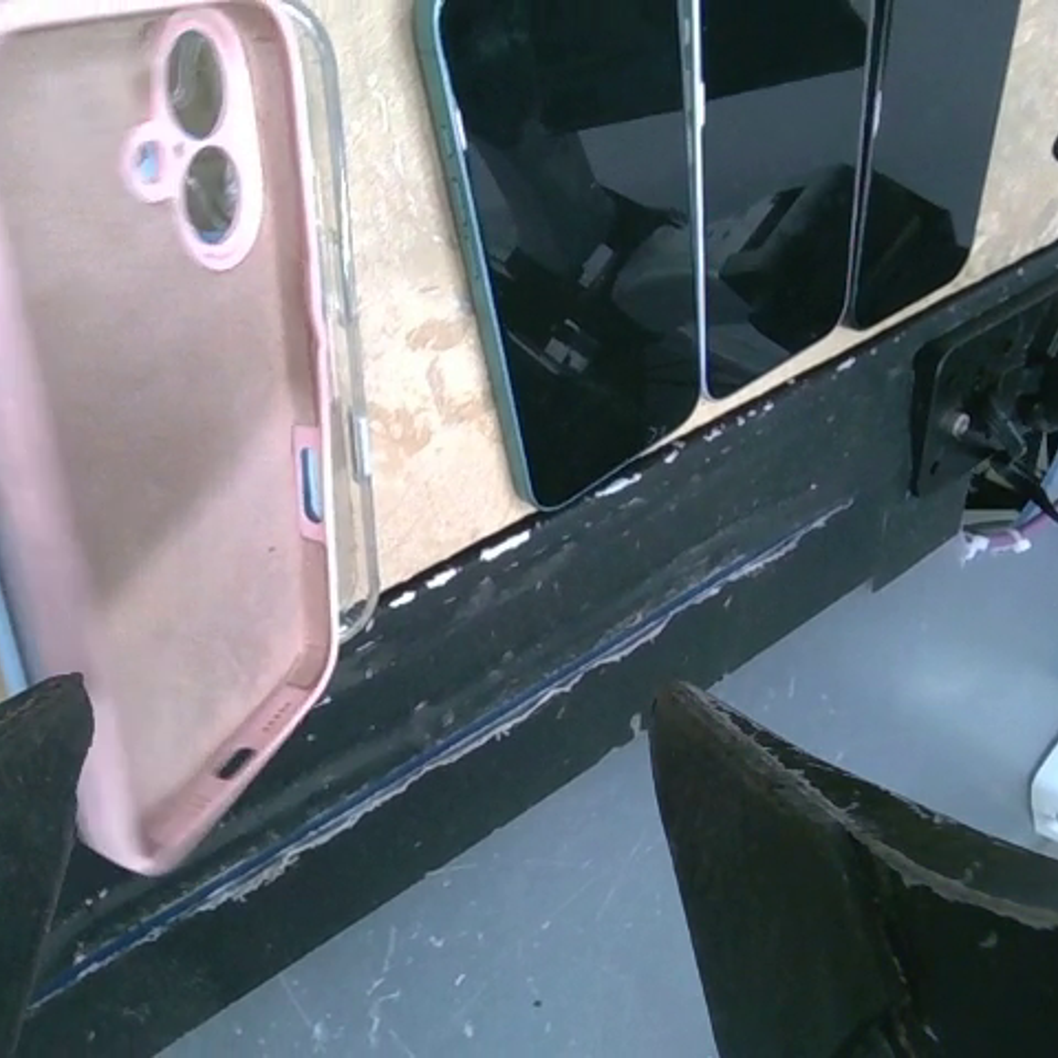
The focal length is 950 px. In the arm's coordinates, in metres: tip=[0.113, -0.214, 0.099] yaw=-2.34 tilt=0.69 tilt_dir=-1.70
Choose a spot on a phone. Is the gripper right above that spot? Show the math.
Phone: pixel (558, 76)
Going straight down, the gripper lands at: (198, 530)
Offset right in the picture ≈ 0.098 m
Offset up in the picture ≈ 0.088 m
Picture right, in the arm's axes = (cos(yaw), sin(yaw)) = (cos(-2.34), sin(-2.34)) = (-0.696, -0.718)
Picture up, in the arm's axes = (-sin(yaw), cos(yaw)) = (0.718, -0.696)
Move = offset right × picture right + offset up × picture up = 0.098 × (-0.696, -0.718) + 0.088 × (0.718, -0.696) = (-0.005, -0.132) m
Goal = tip + move = (0.113, -0.214) + (-0.005, -0.132) = (0.108, -0.346) m
Length of the move = √((-0.005)² + (-0.132)²) = 0.132 m
Lined up (within 0.02 m)? 0.132 ≥ 0.02, so no
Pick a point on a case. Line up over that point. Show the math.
Case: pixel (355, 483)
Going straight down, the gripper lands at: (198, 530)
Offset right in the picture ≈ 0.050 m
Offset up in the picture ≈ -0.007 m (measured in the arm's xy plane; from this camera angle, the point appears above the landing spot)
Picture right, in the arm's axes = (cos(yaw), sin(yaw)) = (cos(-2.34), sin(-2.34)) = (-0.696, -0.718)
Picture up, in the arm's axes = (-sin(yaw), cos(yaw)) = (0.718, -0.696)
Move = offset right × picture right + offset up × picture up = 0.050 × (-0.696, -0.718) + (-0.007) × (0.718, -0.696) = (-0.040, -0.031) m
Goal = tip + move = (0.113, -0.214) + (-0.040, -0.031) = (0.073, -0.245) m
Length of the move = √((-0.040)² + (-0.031)²) = 0.051 m
Already lined up (within 0.02 m)? 0.051 ≥ 0.02, so no
